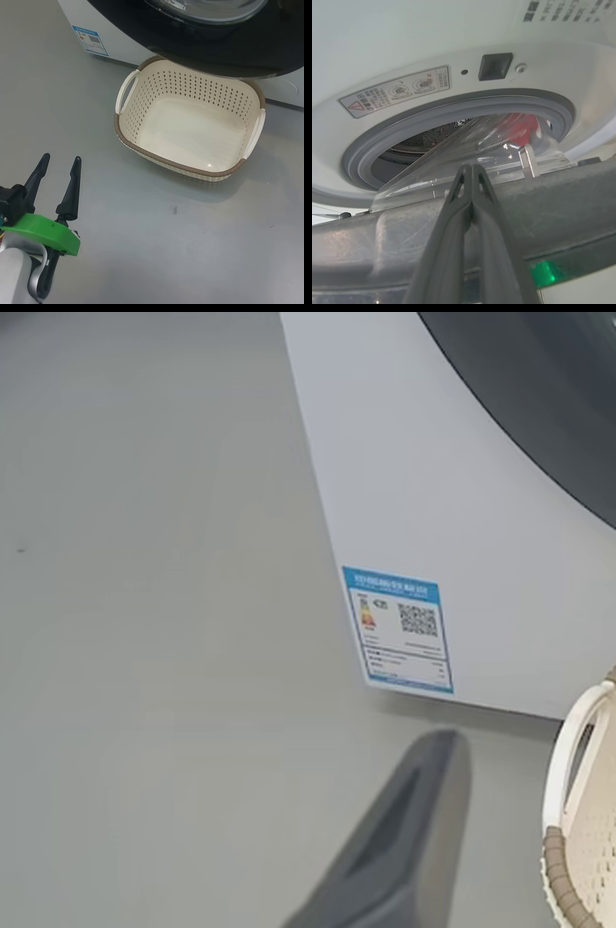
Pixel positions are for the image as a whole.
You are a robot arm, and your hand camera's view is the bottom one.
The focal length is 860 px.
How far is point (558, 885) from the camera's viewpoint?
344mm

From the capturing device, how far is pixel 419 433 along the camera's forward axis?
0.45 metres

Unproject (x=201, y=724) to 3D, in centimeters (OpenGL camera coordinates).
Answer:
(-6.5, -7.1, -64.3)

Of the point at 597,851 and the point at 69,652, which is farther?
the point at 69,652

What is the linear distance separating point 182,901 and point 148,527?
1.187 ft

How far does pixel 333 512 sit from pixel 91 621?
11.43 inches

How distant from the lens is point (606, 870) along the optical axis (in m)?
0.47

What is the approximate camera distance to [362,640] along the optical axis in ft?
1.90

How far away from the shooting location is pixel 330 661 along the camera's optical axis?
0.67m

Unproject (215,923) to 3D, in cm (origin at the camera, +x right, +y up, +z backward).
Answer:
(-4.7, -17.1, -53.3)

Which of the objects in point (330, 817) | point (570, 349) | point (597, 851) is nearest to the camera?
point (570, 349)

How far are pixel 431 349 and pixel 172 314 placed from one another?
0.76m

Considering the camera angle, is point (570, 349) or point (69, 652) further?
point (69, 652)

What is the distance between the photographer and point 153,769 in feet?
2.05

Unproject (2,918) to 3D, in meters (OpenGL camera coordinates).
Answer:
(-0.162, -0.167, -0.567)

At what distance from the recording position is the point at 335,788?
581 millimetres

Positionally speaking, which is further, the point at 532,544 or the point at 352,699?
the point at 352,699

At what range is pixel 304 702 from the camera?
0.64 m

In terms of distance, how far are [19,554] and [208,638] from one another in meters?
0.20

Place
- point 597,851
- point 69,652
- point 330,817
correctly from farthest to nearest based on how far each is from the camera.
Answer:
point 69,652, point 330,817, point 597,851

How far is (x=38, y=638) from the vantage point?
738 mm

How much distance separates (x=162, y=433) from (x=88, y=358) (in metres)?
0.19

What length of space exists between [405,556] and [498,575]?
0.183ft
